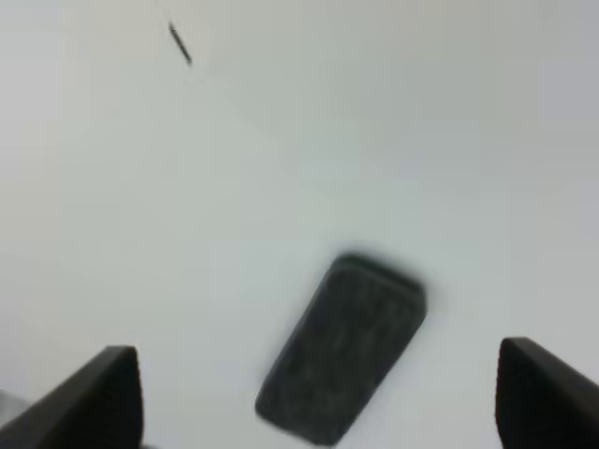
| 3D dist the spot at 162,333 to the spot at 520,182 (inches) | 8.2 |
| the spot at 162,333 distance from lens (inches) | 12.7 |
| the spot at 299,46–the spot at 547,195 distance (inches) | 5.5 |
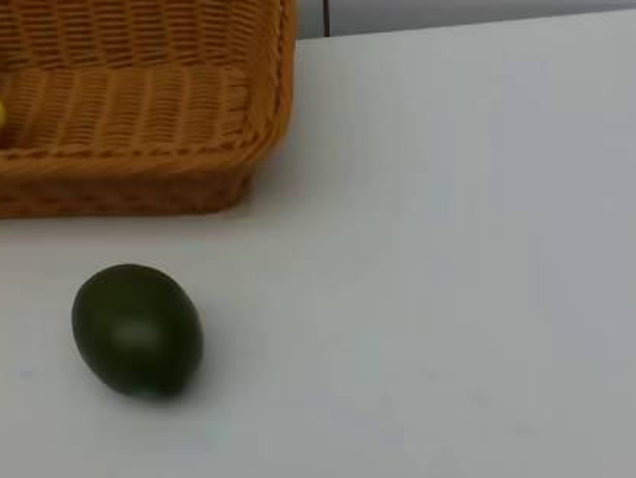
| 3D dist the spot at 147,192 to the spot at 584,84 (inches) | 12.1 |
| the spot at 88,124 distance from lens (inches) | 24.8 |
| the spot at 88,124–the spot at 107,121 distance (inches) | 0.5 |
